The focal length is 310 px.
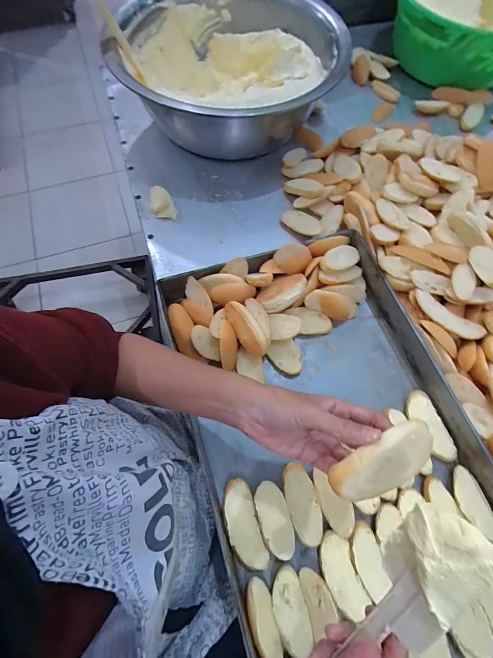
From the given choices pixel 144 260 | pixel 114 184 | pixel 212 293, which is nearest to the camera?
pixel 212 293

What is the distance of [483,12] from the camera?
31.14 inches

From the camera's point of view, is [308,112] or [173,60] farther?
[173,60]

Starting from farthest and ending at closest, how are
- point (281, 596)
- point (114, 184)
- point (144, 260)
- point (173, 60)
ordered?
point (114, 184) → point (144, 260) → point (173, 60) → point (281, 596)

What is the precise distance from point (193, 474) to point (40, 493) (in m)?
0.277

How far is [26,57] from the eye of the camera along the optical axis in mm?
1721

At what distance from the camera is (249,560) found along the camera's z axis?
0.387 meters

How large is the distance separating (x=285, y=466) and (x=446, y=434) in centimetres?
24.1

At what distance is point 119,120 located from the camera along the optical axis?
0.707 meters

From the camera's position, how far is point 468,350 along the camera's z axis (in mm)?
462

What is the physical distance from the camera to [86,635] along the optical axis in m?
0.192

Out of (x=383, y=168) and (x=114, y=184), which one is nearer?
(x=383, y=168)

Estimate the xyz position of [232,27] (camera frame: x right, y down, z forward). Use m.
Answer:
(-0.034, -0.745, 0.763)

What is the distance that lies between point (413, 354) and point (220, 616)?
17.64 inches

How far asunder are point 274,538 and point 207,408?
0.206 meters

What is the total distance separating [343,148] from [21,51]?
2115 millimetres

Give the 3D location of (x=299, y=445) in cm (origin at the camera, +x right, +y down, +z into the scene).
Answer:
(5.3, 11.6, 30.9)

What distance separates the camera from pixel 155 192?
61.7cm

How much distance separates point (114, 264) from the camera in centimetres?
112.6

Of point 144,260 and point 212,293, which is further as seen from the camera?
point 144,260

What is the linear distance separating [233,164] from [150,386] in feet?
1.766

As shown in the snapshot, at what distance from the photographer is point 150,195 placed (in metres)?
0.618

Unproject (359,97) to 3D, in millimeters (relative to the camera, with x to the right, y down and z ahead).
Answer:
(295, -605, 807)
